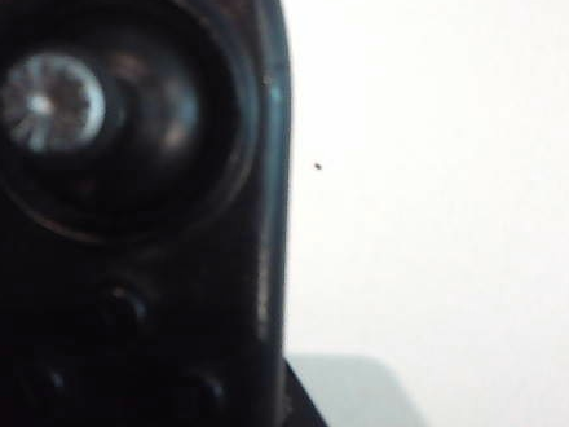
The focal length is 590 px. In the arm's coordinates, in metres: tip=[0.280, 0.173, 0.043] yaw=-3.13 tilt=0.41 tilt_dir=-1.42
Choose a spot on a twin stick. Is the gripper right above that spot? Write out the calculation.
Twin stick: pixel (49, 108)
Where the gripper would land: (151, 386)
Gap right in the picture ≈ -0.008 m
Gap up in the picture ≈ 0.046 m
Picture right, in the arm's axes = (cos(yaw), sin(yaw)) = (cos(-3.13), sin(-3.13)) = (-1.000, -0.012)
Picture up, in the arm's axes = (-sin(yaw), cos(yaw)) = (0.012, -1.000)
Move = gap right × picture right + gap up × picture up = -0.008 × (-1.000, -0.012) + 0.046 × (0.012, -1.000) = (0.009, -0.046) m
Goal = tip + move = (0.280, 0.173) + (0.009, -0.046) = (0.289, 0.127) m
Length of the move = √(0.009² + (-0.046)²) = 0.047 m
Lined up (within 0.02 m)? 0.047 ≥ 0.02, so no
